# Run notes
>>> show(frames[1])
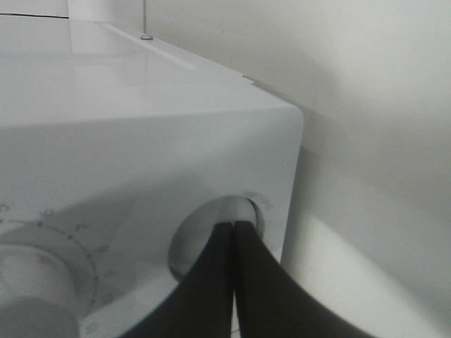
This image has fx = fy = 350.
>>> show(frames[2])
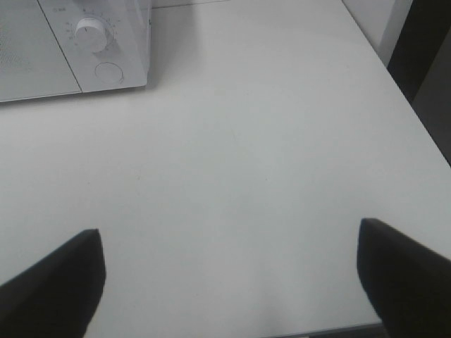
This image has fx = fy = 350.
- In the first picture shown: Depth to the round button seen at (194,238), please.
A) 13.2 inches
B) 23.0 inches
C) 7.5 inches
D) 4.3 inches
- D
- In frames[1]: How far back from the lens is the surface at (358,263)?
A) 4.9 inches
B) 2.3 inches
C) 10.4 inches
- A
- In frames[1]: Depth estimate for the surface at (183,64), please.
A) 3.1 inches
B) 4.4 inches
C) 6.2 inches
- C
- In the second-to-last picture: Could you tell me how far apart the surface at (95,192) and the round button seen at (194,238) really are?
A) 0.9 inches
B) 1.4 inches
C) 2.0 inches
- B
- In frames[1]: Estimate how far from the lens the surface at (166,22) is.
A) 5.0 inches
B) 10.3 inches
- B
